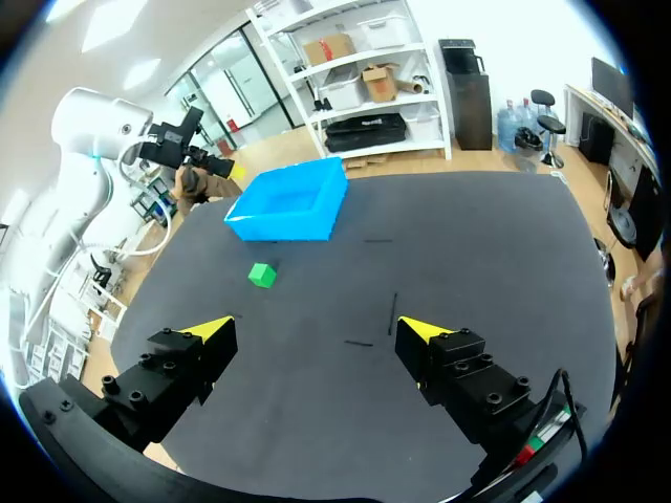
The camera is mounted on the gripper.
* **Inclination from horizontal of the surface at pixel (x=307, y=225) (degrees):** 87
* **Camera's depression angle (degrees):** 47
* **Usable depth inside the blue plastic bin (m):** 0.070
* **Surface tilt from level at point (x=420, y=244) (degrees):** 0
